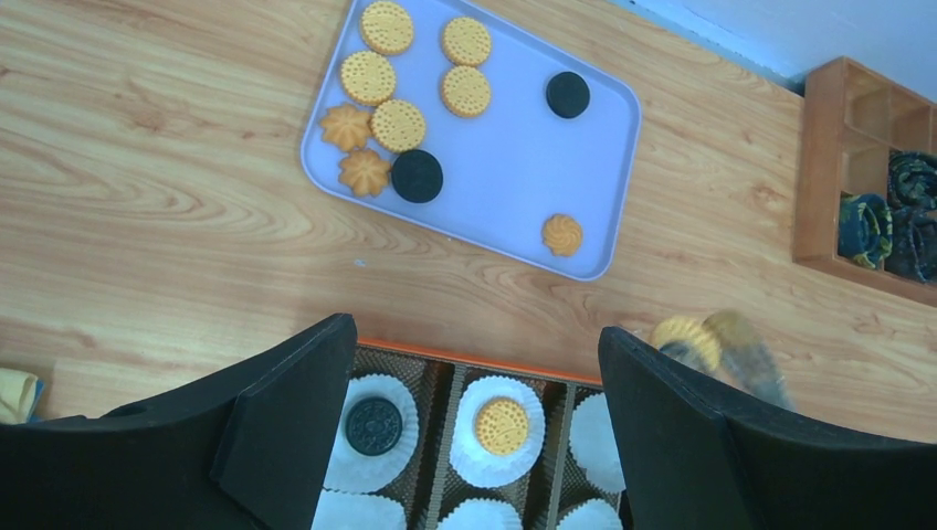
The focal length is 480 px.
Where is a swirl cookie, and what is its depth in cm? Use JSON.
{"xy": [560, 226], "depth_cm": 46.4}
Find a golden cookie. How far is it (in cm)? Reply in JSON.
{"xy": [369, 77], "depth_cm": 41.0}
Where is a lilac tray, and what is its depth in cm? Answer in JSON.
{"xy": [535, 165], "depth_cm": 47.0}
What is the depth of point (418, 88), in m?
0.435
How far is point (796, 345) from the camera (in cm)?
57.6
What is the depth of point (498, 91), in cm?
46.3
